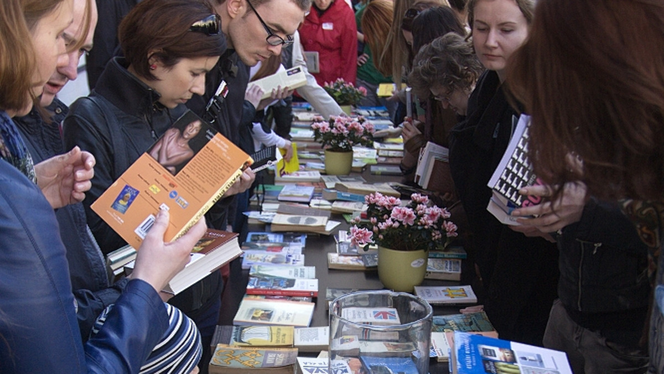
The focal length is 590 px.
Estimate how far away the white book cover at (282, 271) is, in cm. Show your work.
Opposite edges: (249, 270), (315, 272)
Actual size: about 25.2 cm
Size in pixels = sqrt((315 - 249)^2 + (272 - 270)^2) = 66 px
Depth = focal length * actual size / size in pixels = 590 * 25.2 / 66 = 225.3 cm
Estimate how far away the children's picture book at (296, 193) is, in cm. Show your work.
Opposite edges: (279, 192), (313, 194)
Actual size: about 18.6 cm
Size in pixels = sqrt((313 - 279)^2 + (194 - 192)^2) = 34 px
Depth = focal length * actual size / size in pixels = 590 * 18.6 / 34 = 322.8 cm
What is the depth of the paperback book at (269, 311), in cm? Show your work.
Opposite edges: (237, 310), (313, 312)
Actual size: about 24.9 cm
Size in pixels = sqrt((313 - 237)^2 + (312 - 310)^2) = 76 px
Depth = focal length * actual size / size in pixels = 590 * 24.9 / 76 = 193.3 cm
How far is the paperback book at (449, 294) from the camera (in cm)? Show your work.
Opposite edges: (415, 294), (474, 293)
Actual size: about 20.6 cm
Size in pixels = sqrt((474 - 415)^2 + (294 - 293)^2) = 59 px
Depth = focal length * actual size / size in pixels = 590 * 20.6 / 59 = 206.0 cm
